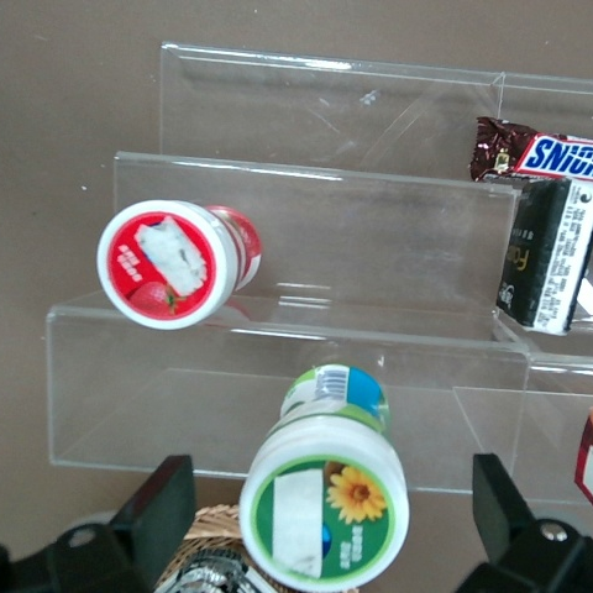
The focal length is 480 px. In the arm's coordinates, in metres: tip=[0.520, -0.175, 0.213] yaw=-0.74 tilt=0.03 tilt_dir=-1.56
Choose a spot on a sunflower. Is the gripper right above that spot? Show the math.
Sunflower: at (325, 507)
Where the gripper would land: (335, 460)
Error right in the picture ≈ -0.003 m
Error up in the picture ≈ -0.013 m
Picture right, in the arm's axes = (cos(yaw), sin(yaw)) = (cos(-0.74), sin(-0.74)) = (0.738, -0.674)
Picture up, in the arm's axes = (-sin(yaw), cos(yaw)) = (0.674, 0.738)
Move = error right × picture right + error up × picture up = -0.003 × (0.738, -0.674) + (-0.013) × (0.674, 0.738) = (-0.011, -0.008) m
Goal = tip + move = (0.520, -0.175) + (-0.011, -0.008) = (0.509, -0.183) m
Length of the move = √((-0.011)² + (-0.008)²) = 0.014 m
Lined up (within 0.02 m)? 0.014 < 0.02, so yes
